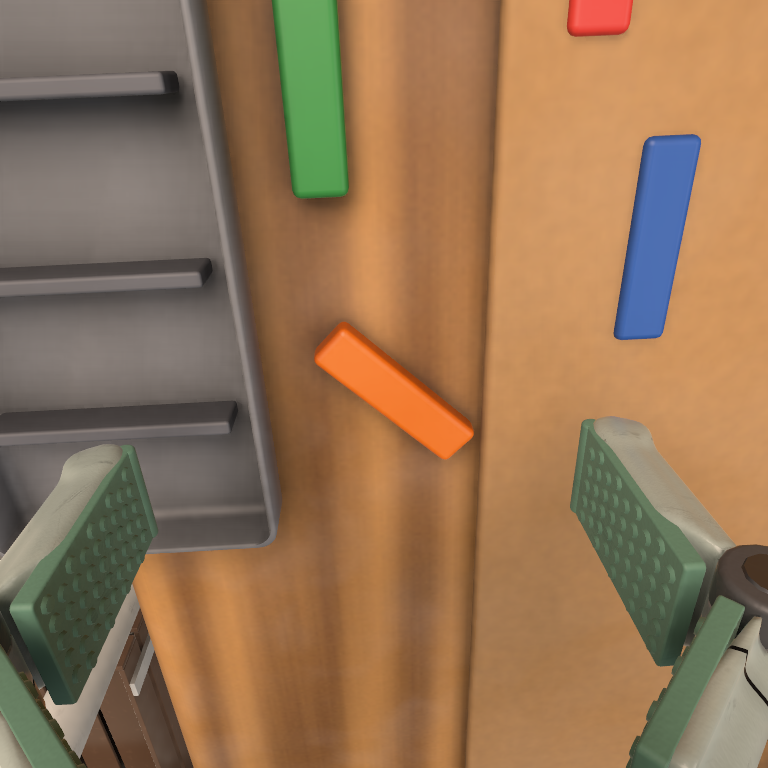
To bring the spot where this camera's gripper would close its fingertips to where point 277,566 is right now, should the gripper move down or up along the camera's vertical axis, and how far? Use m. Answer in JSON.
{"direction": "down", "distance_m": 0.041}

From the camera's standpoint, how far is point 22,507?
0.18m

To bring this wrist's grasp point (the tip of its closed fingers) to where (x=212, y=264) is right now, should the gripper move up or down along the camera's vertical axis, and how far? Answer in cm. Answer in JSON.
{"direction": "up", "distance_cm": 5.0}

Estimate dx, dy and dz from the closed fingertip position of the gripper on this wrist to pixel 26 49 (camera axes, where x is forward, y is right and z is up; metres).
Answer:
(-0.012, -0.069, 0.090)

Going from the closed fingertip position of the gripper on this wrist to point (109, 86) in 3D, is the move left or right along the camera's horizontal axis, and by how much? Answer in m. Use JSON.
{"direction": "left", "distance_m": 0.049}

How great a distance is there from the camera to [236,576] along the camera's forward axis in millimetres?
200

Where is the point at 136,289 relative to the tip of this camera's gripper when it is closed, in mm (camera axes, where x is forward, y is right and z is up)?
(0, -52, 42)

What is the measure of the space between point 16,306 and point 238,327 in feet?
0.20

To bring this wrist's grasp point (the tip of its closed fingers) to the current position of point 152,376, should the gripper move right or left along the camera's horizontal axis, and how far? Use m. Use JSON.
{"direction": "left", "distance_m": 0.058}

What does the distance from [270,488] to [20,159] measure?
0.322ft

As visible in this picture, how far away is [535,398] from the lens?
165 millimetres

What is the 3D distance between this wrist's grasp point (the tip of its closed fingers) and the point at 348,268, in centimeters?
5.3

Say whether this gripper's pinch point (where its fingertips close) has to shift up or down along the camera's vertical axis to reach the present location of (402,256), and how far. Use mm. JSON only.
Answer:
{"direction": "up", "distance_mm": 53}

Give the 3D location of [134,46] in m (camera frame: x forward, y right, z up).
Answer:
(0.124, -0.052, 0.070)

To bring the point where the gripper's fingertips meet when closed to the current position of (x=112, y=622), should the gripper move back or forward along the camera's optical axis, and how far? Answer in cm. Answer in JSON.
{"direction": "back", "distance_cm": 2.2}

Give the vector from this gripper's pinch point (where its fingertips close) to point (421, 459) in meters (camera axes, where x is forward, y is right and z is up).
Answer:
(0.045, 0.016, -0.003)

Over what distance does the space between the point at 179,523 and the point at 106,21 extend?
13.0cm

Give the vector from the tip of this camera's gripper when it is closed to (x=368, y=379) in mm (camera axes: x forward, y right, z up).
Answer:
(23, 1, 22)

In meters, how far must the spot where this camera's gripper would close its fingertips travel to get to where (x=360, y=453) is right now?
0.04

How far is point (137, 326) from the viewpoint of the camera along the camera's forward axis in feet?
0.50
